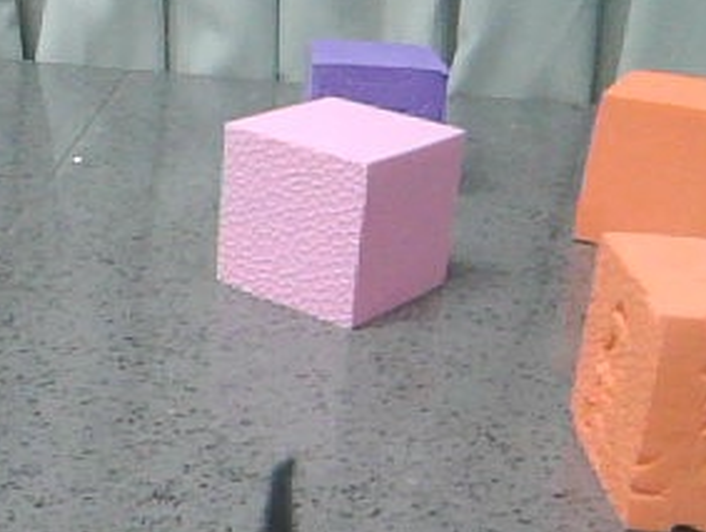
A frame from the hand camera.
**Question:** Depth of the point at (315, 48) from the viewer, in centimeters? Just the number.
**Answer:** 56.1

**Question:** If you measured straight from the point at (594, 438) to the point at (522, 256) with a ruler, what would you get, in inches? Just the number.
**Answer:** 6.4

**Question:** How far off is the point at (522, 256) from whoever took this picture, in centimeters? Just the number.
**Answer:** 50.2

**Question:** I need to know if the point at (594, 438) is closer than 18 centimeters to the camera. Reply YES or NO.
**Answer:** NO

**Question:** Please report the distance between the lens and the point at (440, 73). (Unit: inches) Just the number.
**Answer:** 21.2

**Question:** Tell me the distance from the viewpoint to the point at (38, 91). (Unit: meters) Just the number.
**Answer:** 0.680

